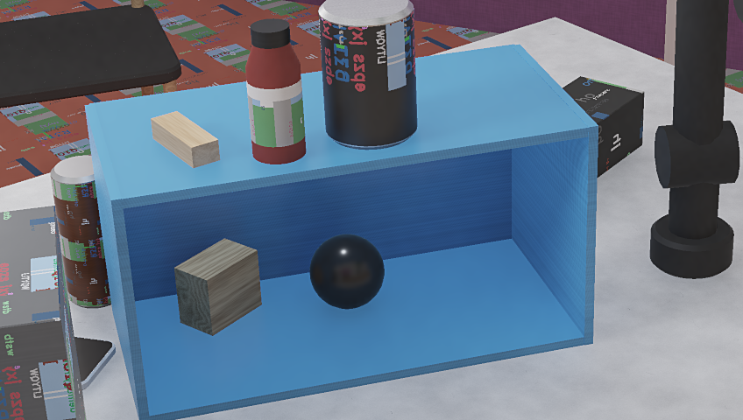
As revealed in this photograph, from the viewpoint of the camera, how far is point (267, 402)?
134.1 centimetres

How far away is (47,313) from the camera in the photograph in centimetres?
106.9

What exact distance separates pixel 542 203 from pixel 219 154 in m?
0.324

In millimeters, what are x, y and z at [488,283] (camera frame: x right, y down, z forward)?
(107, 67, 1484)

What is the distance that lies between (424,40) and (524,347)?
326.4 centimetres

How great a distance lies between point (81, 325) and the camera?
1.464 m

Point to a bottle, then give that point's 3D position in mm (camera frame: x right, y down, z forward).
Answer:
[274, 94], at (-74, -88, 1241)

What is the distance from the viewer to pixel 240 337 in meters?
1.419

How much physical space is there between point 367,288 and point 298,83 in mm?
245

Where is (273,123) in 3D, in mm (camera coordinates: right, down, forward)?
(-75, -66, 1252)

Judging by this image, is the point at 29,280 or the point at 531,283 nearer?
the point at 29,280

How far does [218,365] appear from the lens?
1380mm

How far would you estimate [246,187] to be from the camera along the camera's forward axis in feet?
4.098

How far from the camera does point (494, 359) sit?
4.532 ft

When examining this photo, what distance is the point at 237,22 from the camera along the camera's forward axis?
4786 millimetres

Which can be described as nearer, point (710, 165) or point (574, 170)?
point (574, 170)

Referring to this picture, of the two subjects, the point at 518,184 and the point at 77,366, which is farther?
the point at 518,184

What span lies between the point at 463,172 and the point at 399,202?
0.066 metres
